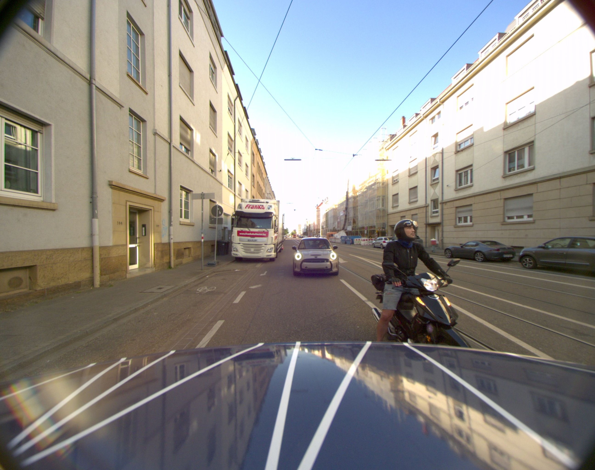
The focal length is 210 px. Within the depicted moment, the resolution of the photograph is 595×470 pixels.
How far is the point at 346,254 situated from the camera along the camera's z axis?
58.1 feet

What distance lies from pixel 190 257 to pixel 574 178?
67.0ft

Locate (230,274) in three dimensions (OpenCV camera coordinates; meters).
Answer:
(-2.95, 1.60, 8.98)

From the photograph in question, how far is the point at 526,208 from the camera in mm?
13154

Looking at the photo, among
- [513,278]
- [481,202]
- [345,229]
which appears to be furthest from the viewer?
[345,229]

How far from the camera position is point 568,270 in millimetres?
8264

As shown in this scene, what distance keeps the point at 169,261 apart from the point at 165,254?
41 cm

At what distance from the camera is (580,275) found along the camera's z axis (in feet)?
28.3

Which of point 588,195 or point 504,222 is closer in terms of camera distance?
point 588,195

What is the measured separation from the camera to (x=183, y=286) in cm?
654

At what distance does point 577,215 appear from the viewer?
35.0 ft

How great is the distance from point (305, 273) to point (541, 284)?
311 inches

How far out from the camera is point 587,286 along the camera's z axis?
6.74 meters

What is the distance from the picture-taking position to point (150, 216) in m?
7.89

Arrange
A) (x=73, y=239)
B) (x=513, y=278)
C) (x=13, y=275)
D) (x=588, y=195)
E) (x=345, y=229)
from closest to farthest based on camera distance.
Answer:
(x=13, y=275) < (x=73, y=239) < (x=513, y=278) < (x=588, y=195) < (x=345, y=229)

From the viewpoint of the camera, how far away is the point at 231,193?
61.7ft

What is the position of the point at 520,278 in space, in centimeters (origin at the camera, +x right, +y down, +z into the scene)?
(844, 156, 793)

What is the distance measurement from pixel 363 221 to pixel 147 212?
33.2 meters

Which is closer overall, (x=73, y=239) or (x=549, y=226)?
(x=73, y=239)

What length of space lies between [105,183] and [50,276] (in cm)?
276

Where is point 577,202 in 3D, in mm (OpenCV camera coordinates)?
(14265, -1761, 10674)

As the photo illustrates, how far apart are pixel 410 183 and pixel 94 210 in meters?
28.1

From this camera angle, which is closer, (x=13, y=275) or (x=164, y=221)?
(x=13, y=275)
